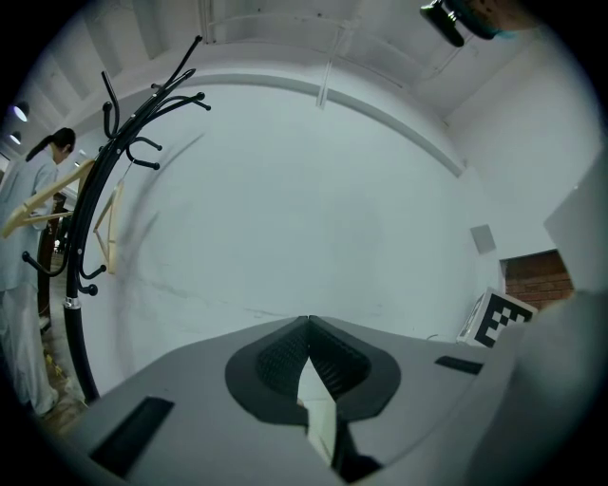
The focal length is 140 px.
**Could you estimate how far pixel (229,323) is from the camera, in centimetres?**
Around 33.8 centimetres.

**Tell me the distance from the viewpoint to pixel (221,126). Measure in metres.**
Somewhere near 0.458 metres.

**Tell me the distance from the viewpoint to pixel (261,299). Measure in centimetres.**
Estimated at 37.0 centimetres.

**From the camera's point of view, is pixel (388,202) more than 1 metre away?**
no

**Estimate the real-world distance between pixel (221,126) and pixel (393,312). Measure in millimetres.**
Somewhere around 1005 millimetres.

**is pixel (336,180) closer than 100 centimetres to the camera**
yes

